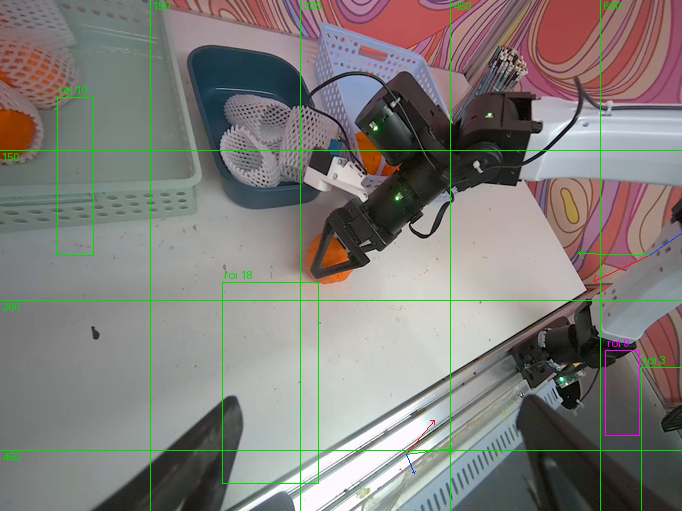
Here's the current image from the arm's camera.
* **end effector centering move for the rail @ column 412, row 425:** right: 4.4 cm and down: 28.4 cm
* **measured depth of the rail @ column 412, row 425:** 38.7 cm
